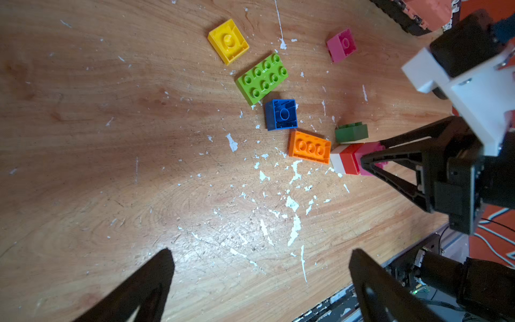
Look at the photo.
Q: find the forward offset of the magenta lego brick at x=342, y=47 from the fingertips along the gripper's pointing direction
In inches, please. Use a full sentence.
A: The remaining forward travel before the fingers are even with the magenta lego brick at x=342, y=47 is 8.9 inches.
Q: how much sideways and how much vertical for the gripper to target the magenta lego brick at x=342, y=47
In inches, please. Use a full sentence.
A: In the wrist camera view, aligning the jaws with the magenta lego brick at x=342, y=47 takes a move of 4.5 inches right and 4.0 inches up.
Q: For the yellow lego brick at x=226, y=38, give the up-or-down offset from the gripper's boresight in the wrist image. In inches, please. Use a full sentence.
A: Viewed through the wrist-mounted camera, the yellow lego brick at x=226, y=38 is displaced vertically from the gripper's boresight by 4.2 inches up.
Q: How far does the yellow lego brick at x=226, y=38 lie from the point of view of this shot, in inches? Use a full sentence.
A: The yellow lego brick at x=226, y=38 is at a depth of 7.6 inches.
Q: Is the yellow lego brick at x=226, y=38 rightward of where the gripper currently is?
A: Nope.
